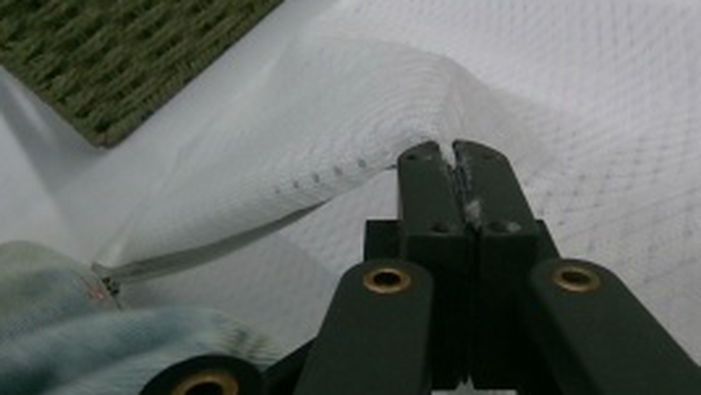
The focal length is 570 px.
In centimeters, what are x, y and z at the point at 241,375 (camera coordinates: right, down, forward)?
(-1.1, 1.9, 6.2)

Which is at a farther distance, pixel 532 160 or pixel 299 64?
pixel 299 64

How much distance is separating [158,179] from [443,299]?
0.788ft

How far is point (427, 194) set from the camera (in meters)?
0.093

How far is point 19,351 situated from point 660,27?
0.259m

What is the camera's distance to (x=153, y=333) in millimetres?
201

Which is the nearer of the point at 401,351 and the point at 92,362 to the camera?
the point at 401,351

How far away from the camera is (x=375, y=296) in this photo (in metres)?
0.071

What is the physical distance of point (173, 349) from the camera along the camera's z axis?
197mm

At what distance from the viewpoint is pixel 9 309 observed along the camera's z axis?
0.222 m

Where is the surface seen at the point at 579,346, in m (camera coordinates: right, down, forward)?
(0.025, 0.016, 0.060)

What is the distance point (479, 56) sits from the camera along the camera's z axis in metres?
0.243

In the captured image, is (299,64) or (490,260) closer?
(490,260)

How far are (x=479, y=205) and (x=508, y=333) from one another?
1.9 centimetres

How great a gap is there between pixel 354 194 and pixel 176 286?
8.2cm

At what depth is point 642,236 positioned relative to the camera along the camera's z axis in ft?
0.528

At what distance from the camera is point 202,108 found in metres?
0.317

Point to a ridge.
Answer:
(385, 105)
